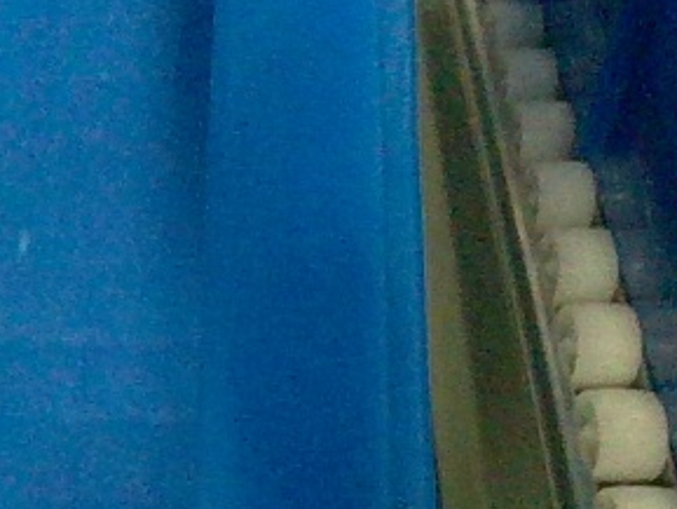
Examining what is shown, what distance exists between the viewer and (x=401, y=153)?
0.282 ft

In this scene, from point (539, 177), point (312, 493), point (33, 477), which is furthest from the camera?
point (539, 177)

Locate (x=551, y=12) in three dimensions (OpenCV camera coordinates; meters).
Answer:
(0.087, -0.100, 0.419)

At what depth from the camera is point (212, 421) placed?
74 mm

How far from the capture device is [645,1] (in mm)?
317

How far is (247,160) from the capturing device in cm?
8.4

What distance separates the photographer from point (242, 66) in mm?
89

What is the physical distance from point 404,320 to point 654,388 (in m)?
0.27

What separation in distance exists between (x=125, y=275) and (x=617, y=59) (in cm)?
19.7

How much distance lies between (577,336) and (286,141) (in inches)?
10.75

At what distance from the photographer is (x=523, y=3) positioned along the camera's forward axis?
421 mm

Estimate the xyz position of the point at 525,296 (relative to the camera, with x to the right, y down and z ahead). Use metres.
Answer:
(0.068, 0.016, 0.357)

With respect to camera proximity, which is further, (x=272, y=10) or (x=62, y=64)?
(x=62, y=64)

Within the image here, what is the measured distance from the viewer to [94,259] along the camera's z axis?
251mm

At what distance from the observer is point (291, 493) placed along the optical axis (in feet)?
0.23

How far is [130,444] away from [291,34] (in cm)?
15.4

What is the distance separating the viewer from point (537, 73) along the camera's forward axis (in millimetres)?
409

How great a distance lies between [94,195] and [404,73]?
0.597ft

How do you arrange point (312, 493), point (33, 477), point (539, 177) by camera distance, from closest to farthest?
point (312, 493), point (33, 477), point (539, 177)

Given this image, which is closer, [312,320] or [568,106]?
[312,320]

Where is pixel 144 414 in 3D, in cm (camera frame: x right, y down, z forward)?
(-4.8, 3.9, 22.4)
